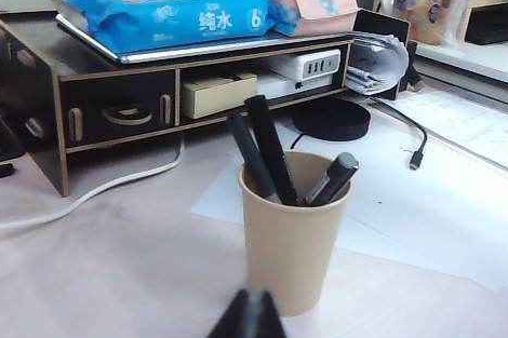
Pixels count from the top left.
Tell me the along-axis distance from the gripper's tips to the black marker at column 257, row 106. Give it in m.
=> about 0.217 m
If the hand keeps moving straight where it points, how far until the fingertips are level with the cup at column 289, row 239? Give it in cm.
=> about 15.4 cm
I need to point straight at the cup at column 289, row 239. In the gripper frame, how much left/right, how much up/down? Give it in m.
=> left: 0.001 m, down: 0.130 m
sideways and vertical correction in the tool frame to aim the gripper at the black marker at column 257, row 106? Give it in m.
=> left: 0.023 m, down: 0.074 m
